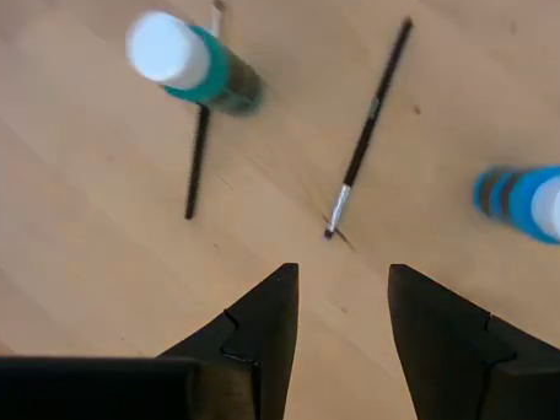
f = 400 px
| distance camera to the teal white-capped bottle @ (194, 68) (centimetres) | 16.6 |
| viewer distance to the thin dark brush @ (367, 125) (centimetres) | 23.9 |
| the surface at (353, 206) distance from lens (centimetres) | 24.8 |
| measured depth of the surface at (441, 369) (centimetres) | 7.1 |
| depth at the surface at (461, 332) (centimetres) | 6.6 |
